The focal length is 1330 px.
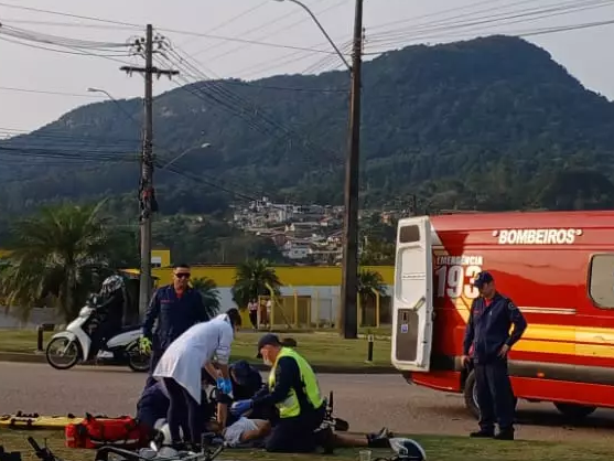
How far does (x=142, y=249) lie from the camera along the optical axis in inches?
1453

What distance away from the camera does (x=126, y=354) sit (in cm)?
2269

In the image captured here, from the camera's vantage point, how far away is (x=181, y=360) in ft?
38.7

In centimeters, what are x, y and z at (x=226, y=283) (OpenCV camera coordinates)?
(-418, 284, 7180)

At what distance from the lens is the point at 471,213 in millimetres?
18513

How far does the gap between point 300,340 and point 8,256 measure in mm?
7239

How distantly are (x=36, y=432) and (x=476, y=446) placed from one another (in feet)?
14.0

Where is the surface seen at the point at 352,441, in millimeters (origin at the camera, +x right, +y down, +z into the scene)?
(439, 2011, 12749)

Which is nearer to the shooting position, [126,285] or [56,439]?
[56,439]

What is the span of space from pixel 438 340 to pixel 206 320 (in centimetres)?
462

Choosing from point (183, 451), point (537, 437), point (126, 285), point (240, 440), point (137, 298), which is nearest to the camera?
point (183, 451)

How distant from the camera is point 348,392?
2065 cm

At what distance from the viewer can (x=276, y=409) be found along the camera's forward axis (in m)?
12.3

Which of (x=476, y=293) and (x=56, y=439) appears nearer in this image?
(x=56, y=439)

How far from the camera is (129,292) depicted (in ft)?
78.9

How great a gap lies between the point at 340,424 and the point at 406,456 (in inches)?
63.8

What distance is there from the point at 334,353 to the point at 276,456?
1618 cm

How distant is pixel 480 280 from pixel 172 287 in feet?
11.6

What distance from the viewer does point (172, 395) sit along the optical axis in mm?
11835

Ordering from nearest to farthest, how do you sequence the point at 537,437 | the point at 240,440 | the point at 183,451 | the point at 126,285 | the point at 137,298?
the point at 183,451 → the point at 240,440 → the point at 537,437 → the point at 126,285 → the point at 137,298

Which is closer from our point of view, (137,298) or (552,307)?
(552,307)

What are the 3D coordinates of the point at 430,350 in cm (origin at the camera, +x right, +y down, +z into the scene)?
(165, 159, 1768)

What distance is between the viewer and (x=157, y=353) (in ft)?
50.4
